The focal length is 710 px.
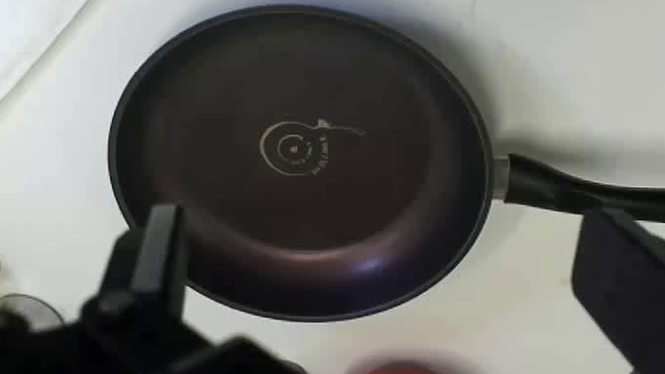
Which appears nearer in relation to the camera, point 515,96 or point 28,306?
point 515,96

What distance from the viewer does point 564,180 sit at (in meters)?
0.559

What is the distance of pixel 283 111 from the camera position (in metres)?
0.602

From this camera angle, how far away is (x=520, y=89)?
0.585 m

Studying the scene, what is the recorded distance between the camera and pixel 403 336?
76.4 cm

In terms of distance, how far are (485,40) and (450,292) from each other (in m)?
0.269

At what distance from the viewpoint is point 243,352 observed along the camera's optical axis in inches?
3.86

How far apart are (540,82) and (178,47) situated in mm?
283

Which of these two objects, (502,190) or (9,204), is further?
(9,204)

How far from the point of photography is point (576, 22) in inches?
21.67

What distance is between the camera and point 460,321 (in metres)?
0.746

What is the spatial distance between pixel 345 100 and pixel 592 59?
18.9 centimetres

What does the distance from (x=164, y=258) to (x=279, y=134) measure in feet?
1.614

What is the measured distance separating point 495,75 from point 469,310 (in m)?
0.261

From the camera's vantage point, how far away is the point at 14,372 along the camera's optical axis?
0.316 ft

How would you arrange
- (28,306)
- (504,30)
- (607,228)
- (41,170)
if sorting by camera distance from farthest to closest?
1. (28,306)
2. (41,170)
3. (504,30)
4. (607,228)

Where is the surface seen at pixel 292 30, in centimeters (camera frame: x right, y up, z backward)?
(-3.1, 12.1, -54.7)

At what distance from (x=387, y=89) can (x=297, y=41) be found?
83 mm

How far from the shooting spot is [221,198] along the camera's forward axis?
0.664 meters

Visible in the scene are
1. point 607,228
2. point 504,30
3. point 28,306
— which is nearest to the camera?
point 607,228

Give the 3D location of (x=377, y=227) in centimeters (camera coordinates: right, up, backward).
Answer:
(4.0, -3.7, -66.9)

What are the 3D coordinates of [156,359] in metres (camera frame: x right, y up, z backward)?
(-0.025, -0.025, -0.101)

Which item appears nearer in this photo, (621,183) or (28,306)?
(621,183)
